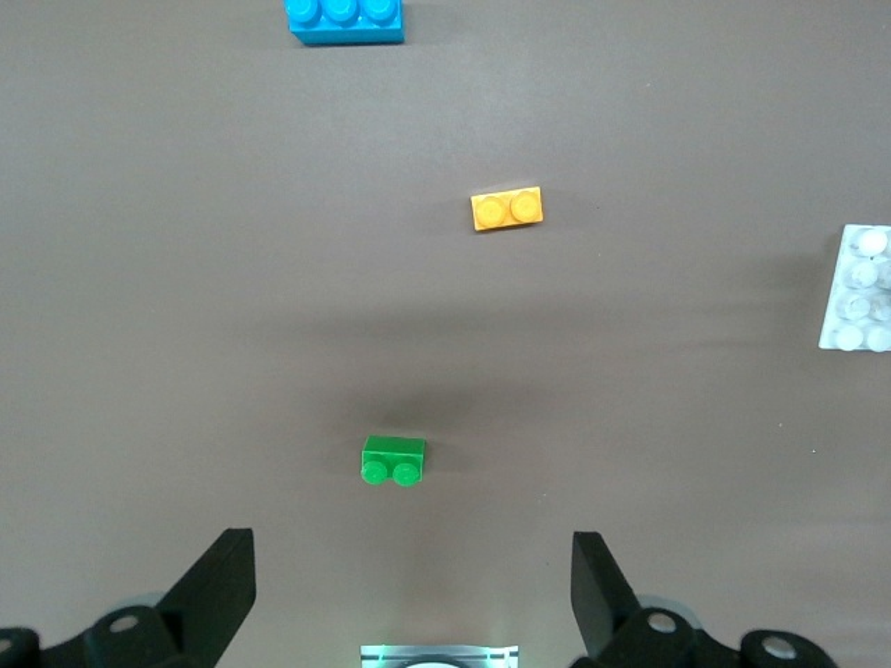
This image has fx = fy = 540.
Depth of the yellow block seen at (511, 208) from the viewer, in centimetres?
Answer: It's about 48 centimetres away.
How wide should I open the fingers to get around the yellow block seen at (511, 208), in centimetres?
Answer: Around 3 centimetres, I'd say.
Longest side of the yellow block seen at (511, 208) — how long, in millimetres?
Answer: Best guess, 60 millimetres.
